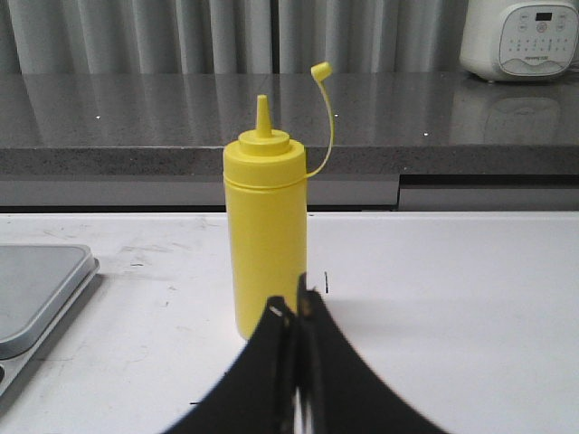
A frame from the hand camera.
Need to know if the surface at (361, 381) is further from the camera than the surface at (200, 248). No.
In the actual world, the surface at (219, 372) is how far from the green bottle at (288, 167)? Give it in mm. Not in frame.
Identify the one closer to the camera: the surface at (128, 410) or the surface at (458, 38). The surface at (128, 410).
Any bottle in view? Yes.
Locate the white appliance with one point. (520, 38)
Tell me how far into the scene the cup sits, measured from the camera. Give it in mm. Cup not visible.
